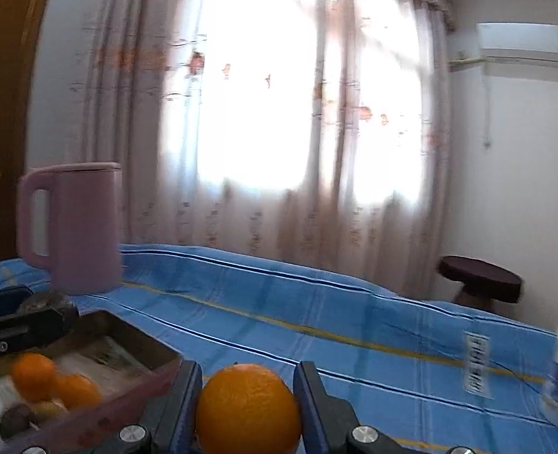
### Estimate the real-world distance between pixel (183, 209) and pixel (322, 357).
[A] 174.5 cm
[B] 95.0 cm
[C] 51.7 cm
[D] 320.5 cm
B

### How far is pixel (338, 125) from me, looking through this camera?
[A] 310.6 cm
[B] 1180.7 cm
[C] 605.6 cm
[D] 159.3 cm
D

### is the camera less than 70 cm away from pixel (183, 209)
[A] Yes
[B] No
B

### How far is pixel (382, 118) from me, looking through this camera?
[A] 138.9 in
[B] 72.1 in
B

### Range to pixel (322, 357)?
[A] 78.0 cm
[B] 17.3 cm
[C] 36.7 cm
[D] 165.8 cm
C

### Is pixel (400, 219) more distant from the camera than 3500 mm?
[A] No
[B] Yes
A

